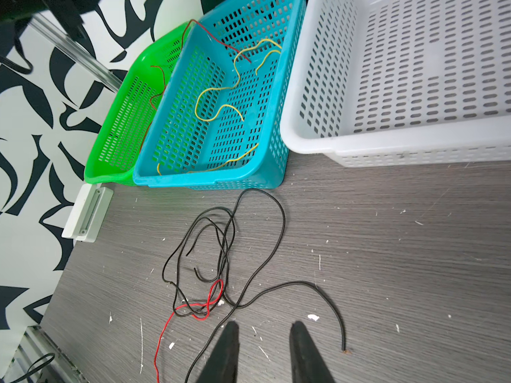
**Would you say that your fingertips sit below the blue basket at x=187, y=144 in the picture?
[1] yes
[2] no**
[1] yes

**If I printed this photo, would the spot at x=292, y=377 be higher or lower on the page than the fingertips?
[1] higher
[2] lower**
[2] lower

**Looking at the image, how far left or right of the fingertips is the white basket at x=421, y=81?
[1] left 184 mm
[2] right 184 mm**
[2] right 184 mm

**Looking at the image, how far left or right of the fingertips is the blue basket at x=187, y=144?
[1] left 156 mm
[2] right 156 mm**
[1] left 156 mm

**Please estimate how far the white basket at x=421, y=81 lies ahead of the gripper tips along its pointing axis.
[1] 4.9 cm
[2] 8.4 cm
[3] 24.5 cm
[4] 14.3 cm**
[3] 24.5 cm

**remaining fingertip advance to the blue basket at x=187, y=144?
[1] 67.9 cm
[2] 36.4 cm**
[2] 36.4 cm

